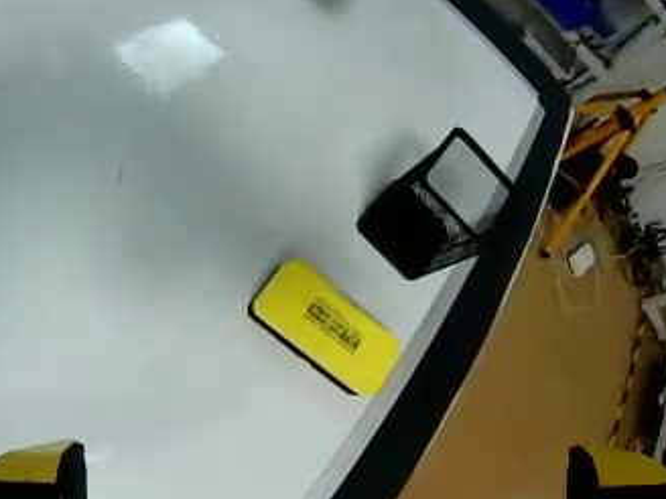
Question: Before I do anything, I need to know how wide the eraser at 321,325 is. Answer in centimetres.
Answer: 5 cm

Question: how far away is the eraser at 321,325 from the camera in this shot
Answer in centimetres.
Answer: 30 cm

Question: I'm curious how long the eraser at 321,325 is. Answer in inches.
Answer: 4 in

